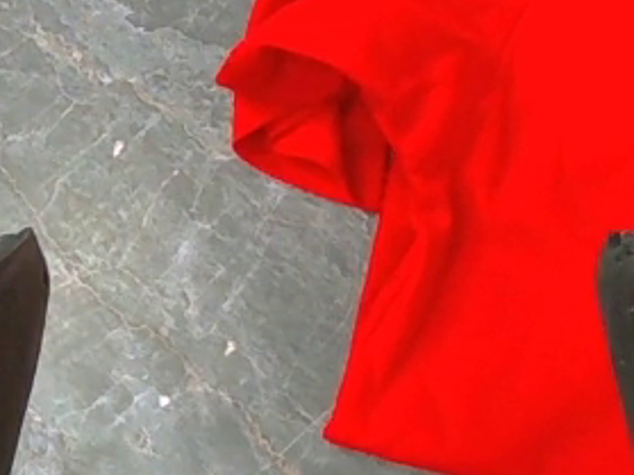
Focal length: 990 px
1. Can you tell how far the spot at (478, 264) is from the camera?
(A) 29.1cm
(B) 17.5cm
A
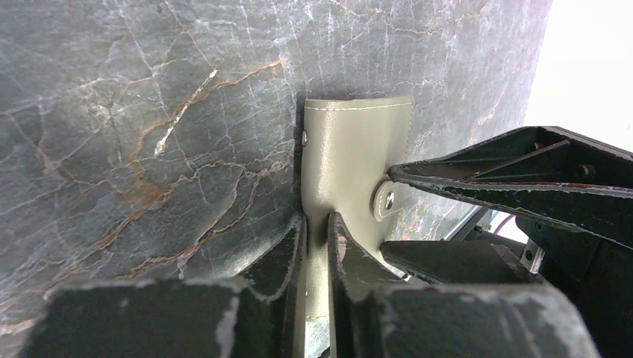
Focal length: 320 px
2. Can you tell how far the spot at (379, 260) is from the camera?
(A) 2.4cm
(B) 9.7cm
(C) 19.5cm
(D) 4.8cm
C
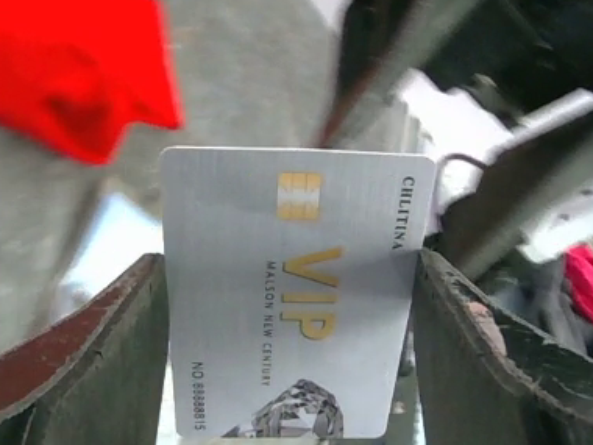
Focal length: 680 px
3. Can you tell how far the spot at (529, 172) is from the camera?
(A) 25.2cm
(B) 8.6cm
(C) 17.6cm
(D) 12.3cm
A
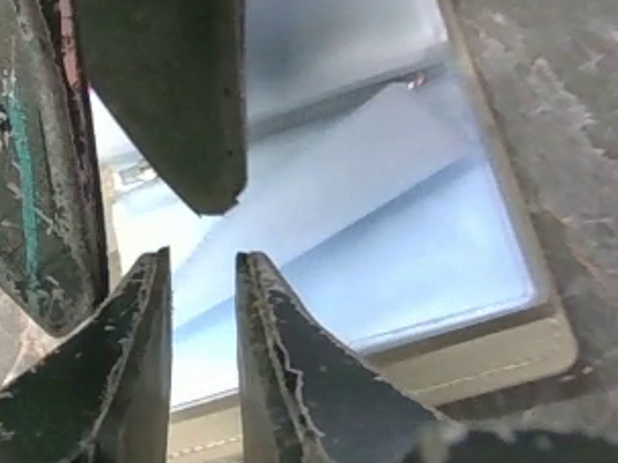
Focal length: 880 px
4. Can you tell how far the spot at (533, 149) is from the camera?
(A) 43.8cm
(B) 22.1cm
B
